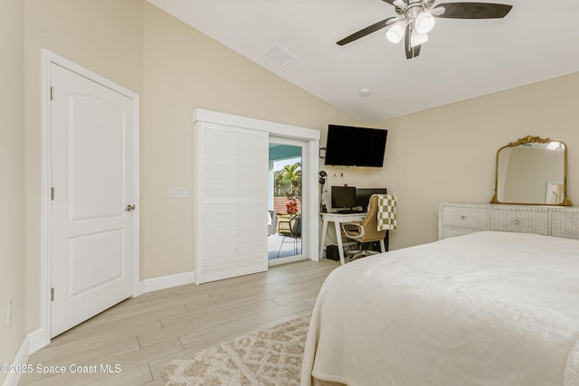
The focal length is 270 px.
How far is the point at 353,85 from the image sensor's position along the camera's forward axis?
3.92m

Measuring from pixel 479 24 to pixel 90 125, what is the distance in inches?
143

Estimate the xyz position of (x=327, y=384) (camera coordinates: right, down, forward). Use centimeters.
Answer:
(17, 87, 123)

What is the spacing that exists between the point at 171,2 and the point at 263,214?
267 centimetres

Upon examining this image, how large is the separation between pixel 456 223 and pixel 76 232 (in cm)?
411

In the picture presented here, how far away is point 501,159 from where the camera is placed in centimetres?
345

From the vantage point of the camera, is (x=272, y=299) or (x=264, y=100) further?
(x=264, y=100)

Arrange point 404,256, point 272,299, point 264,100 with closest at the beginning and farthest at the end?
1. point 404,256
2. point 272,299
3. point 264,100

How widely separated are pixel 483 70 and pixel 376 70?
1193 mm

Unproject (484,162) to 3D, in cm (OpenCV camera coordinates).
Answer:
(259, -41, 361)

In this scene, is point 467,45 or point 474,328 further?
point 467,45

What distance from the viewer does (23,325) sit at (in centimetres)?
178

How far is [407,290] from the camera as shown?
3.51ft

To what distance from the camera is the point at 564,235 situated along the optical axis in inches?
108

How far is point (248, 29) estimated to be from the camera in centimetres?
321

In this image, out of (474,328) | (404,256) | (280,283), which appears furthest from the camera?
(280,283)

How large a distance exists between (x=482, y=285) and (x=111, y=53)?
3306 mm

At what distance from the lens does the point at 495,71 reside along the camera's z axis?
3.16 meters

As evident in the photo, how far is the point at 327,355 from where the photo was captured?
1208mm

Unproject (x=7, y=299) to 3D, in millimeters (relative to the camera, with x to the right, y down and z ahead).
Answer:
(-1519, 575, 1465)

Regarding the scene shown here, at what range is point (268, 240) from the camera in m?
4.09

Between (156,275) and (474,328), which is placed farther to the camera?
(156,275)

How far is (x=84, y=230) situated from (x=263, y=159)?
7.00ft
